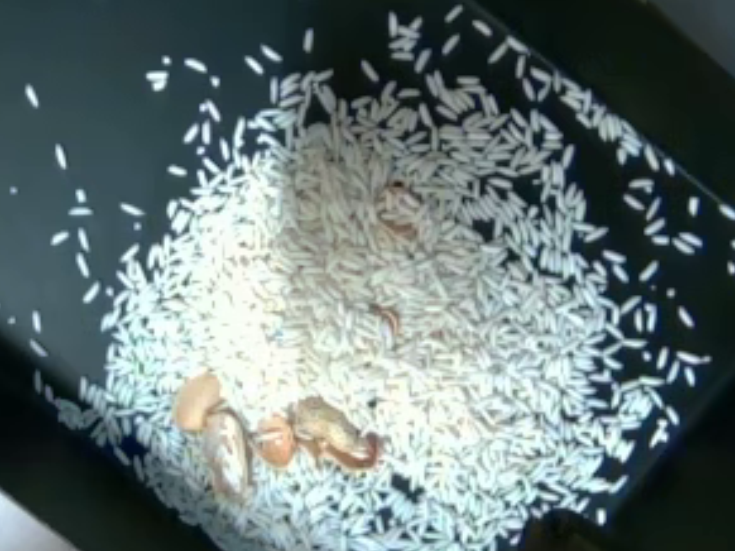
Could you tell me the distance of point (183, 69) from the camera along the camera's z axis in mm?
226

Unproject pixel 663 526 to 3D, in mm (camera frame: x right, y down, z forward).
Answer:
(81, 70, 249)

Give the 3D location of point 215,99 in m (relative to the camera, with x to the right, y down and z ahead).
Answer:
(-0.043, -0.050, 0.228)

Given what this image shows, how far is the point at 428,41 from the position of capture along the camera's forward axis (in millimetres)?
235

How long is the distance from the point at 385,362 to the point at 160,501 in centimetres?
7.8

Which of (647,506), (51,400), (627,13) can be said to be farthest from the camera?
(647,506)

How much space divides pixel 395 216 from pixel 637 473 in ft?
0.342

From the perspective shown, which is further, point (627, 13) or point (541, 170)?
point (541, 170)

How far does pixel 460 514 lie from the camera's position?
0.822ft

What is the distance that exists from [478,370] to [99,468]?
4.47 inches

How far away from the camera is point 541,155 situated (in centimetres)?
24.3

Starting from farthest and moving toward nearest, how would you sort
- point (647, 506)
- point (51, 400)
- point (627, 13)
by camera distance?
point (647, 506)
point (51, 400)
point (627, 13)

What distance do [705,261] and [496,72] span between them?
81 mm

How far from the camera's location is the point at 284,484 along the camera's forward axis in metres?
0.241

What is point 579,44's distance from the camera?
0.232m

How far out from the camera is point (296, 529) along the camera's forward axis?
0.799ft

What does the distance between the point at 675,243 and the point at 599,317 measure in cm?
2.9

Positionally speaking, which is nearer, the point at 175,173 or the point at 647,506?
the point at 175,173

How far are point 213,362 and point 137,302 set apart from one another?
28 mm

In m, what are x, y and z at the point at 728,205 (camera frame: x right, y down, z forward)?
(0.099, -0.020, 0.252)

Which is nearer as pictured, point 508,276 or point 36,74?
point 36,74

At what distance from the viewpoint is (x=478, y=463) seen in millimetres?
249

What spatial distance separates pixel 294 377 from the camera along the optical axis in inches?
9.36
